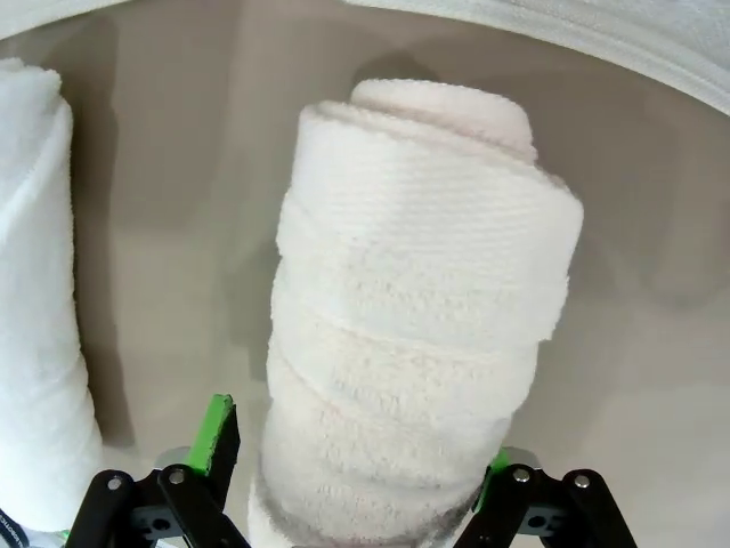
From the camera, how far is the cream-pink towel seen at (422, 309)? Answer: 75 mm
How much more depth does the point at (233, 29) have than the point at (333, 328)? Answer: 34 mm
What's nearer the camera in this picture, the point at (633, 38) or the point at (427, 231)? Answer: The point at (427, 231)
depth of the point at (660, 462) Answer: 165 mm
